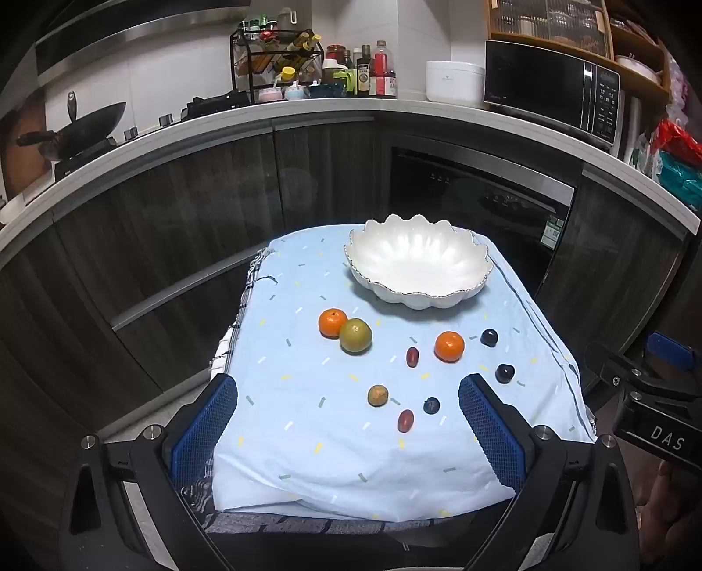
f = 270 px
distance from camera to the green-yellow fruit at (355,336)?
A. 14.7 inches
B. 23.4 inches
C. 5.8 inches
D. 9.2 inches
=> A
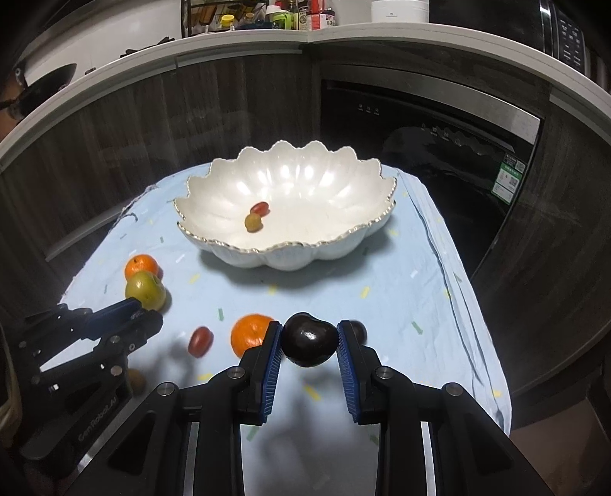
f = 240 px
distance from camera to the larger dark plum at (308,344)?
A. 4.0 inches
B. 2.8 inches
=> A
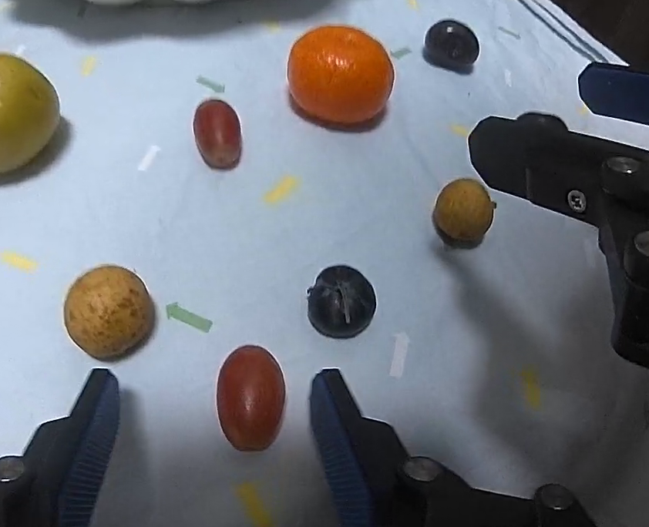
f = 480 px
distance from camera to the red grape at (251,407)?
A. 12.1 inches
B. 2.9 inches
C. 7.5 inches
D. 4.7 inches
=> D
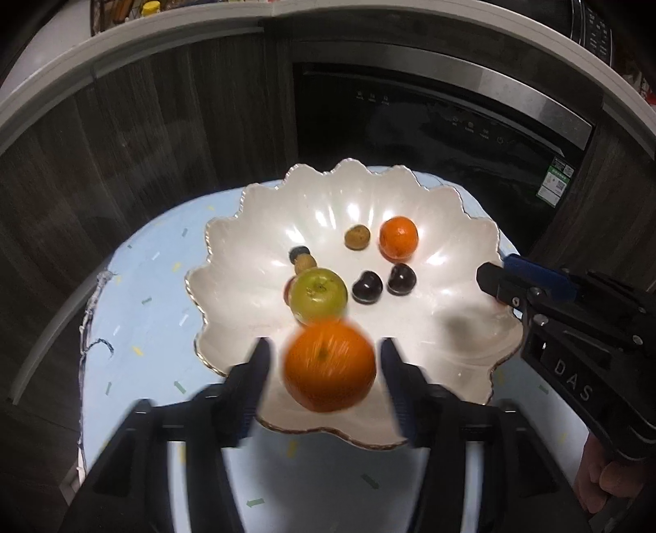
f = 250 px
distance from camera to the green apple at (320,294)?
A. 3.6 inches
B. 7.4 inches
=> B
